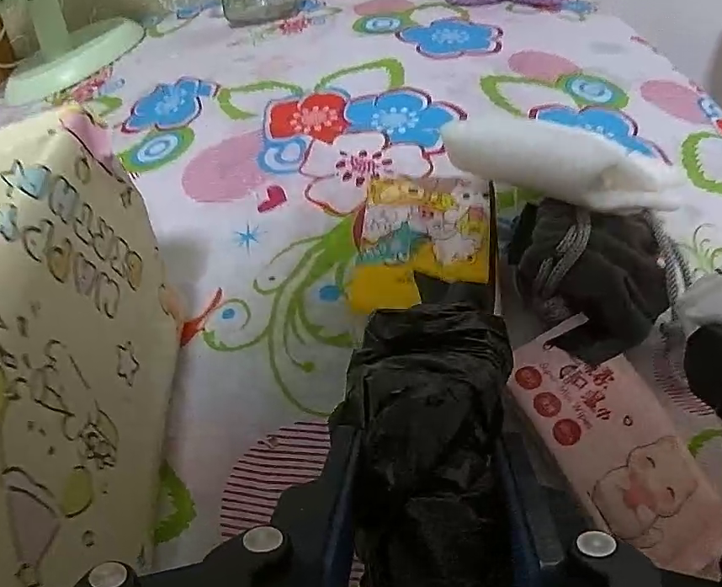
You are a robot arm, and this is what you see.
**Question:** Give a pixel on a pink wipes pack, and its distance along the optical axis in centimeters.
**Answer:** x=621, y=446, 13.3 cm

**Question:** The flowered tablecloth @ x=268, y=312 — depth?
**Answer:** 20.3 cm

